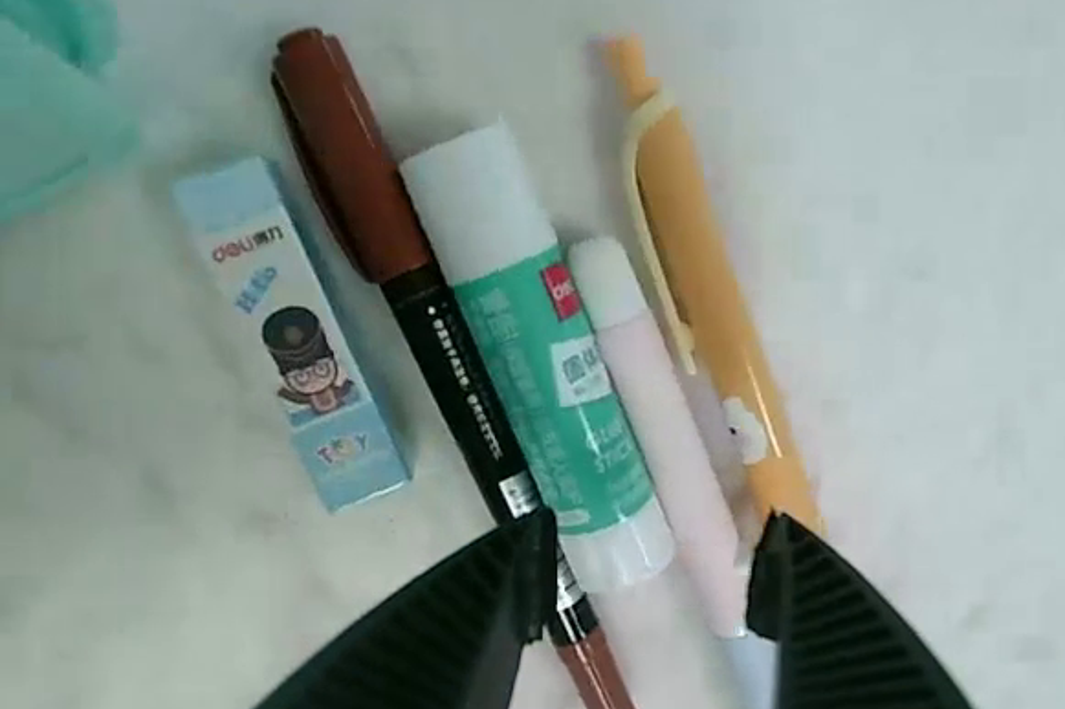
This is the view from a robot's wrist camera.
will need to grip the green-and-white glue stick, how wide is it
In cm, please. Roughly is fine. Approx. 2 cm.
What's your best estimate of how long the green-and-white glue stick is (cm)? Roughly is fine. Approx. 9 cm.
